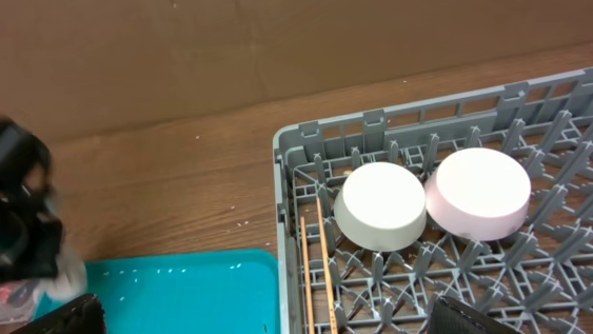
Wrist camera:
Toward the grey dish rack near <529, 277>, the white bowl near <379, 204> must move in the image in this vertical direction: down.
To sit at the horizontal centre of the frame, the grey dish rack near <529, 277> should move left.
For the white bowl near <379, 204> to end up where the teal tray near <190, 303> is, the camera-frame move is 24.9 cm to the left, 15.1 cm down and 9.2 cm forward.
